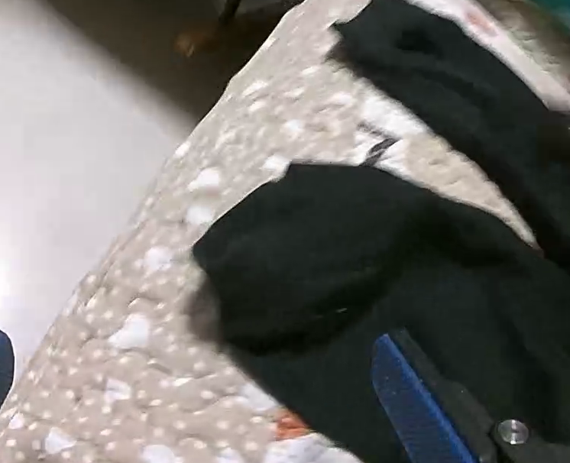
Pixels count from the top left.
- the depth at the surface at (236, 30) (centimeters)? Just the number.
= 68.3
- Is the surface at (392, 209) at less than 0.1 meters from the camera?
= No.
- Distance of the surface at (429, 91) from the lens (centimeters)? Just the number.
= 30.0
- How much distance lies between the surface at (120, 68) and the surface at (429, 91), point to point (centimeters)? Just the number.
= 50.6
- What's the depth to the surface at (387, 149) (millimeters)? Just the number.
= 275
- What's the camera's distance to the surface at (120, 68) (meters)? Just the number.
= 0.641
